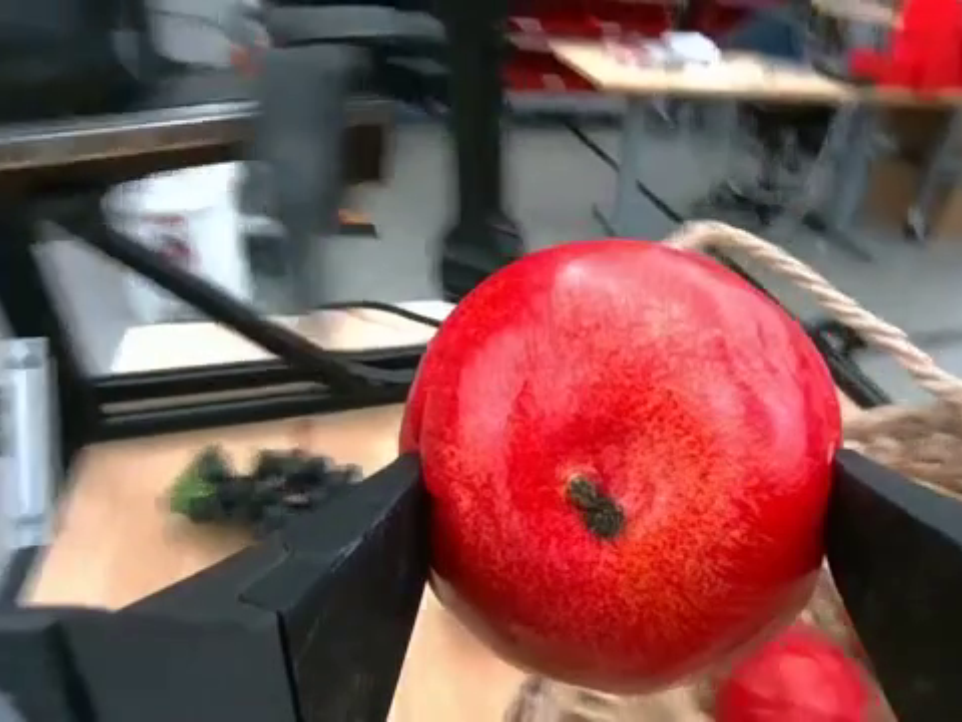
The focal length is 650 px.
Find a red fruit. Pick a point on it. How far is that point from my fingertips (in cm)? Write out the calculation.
Where the fingertips would meet: at (621, 475), depth: about 10.9 cm
Red fruit: at (624, 412), depth: about 8.8 cm
Ahead = object depth - fingertip depth = 8.8 - 10.9 = -2.1 cm
Right of the fingertips: about -0.2 cm
Down from the fingertips: about -1.2 cm
Straight-line distance = sqrt(ahead^2 + right^2 + down^2) = sqrt((-2.1)^2 + (-0.2)^2 + (-1.2)^2) = 2.4 cm
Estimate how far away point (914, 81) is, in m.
2.52
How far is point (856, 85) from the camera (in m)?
2.54
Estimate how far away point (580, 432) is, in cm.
8.8
